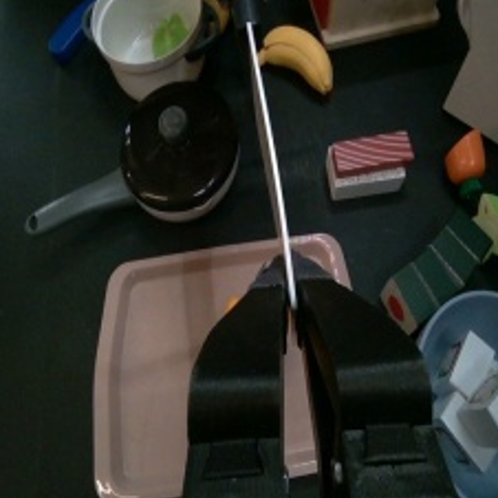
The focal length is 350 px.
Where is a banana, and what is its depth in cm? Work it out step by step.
Location: (294, 47)
Edges: (264, 39), (330, 70)
Size in the image = sqrt((330 - 264)**2 + (70 - 39)**2) = 73 px
True size ~ 7.8 cm
Depth = focal length * true size / size in the image = 350 * 7.8 / 73 = 37.4 cm
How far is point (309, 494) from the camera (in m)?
0.247
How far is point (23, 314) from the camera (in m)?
0.297
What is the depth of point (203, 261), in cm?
30.8
